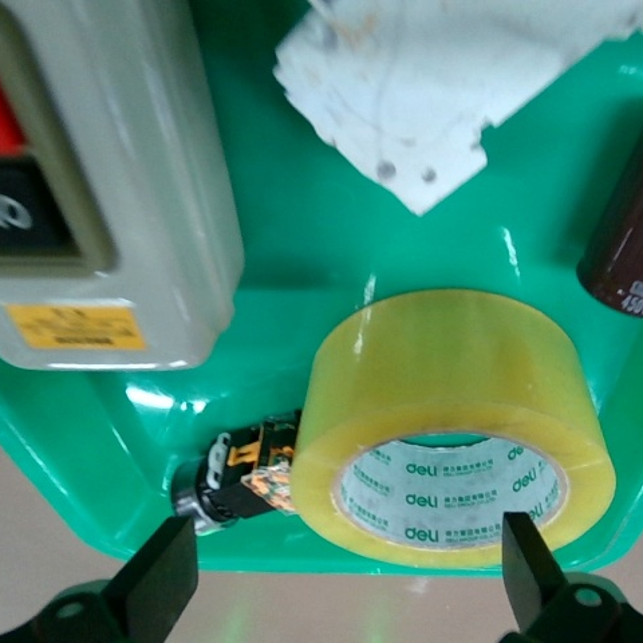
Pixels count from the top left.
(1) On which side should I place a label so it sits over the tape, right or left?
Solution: Right
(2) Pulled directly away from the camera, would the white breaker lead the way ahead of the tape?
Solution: No
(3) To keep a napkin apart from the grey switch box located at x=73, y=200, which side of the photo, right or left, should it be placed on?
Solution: Right
